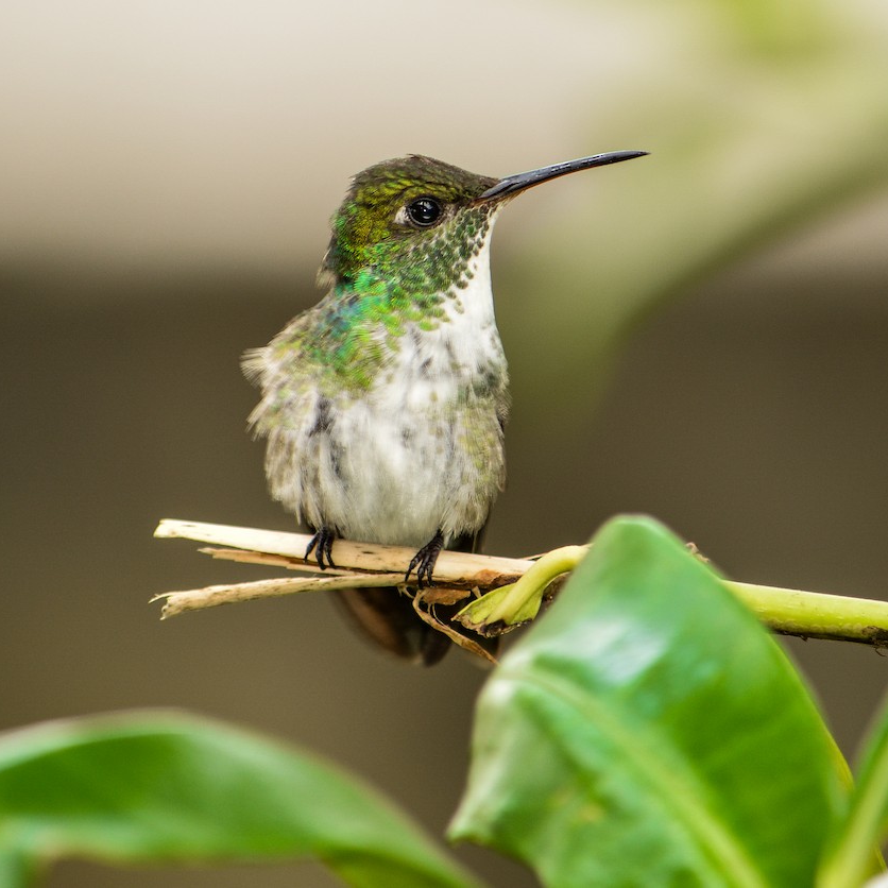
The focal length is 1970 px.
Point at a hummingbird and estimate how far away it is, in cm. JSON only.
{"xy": [396, 381], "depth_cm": 22.9}
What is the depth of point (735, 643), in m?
0.13
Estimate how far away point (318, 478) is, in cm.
23.7
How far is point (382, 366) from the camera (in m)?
0.23
